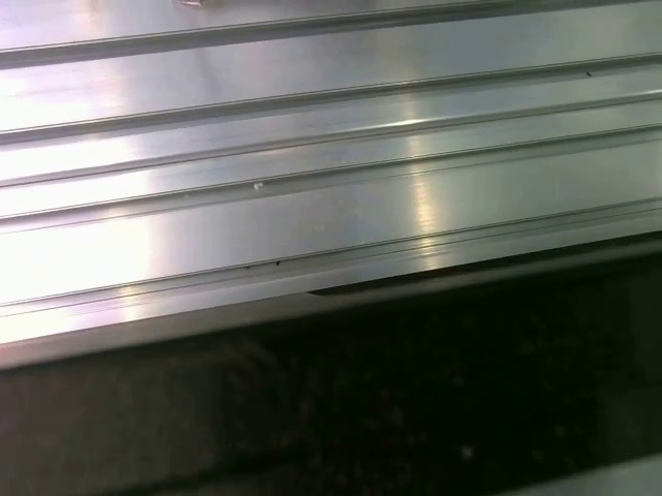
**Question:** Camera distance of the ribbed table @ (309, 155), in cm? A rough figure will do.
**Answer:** That's 21 centimetres.

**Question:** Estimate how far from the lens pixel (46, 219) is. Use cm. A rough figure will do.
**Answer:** Pixel (46, 219) sits about 19 centimetres away.

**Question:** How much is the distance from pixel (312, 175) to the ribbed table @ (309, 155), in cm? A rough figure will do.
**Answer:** Close to 1 centimetre.

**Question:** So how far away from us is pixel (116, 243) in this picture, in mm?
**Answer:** That's 197 millimetres.

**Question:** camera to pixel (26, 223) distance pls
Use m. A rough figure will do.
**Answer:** That's 0.19 metres.

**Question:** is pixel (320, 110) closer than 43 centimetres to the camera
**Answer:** Yep.

